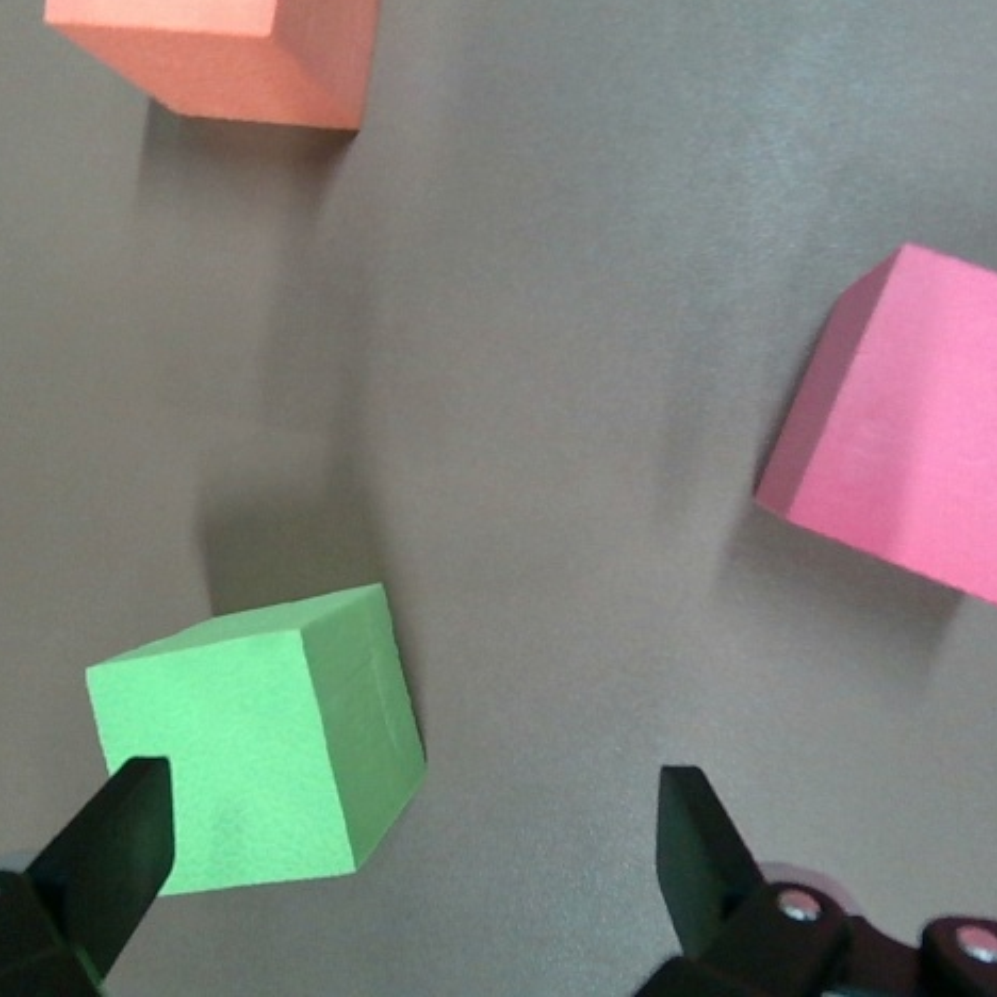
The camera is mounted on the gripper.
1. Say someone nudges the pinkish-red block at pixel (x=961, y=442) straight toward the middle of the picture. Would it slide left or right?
Left.
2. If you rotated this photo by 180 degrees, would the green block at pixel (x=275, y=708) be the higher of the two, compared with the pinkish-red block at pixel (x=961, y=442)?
Yes.
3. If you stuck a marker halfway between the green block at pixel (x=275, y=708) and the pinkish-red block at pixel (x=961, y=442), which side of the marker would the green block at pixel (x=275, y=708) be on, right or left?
Left.
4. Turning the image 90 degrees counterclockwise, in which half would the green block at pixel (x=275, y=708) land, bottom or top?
Bottom.
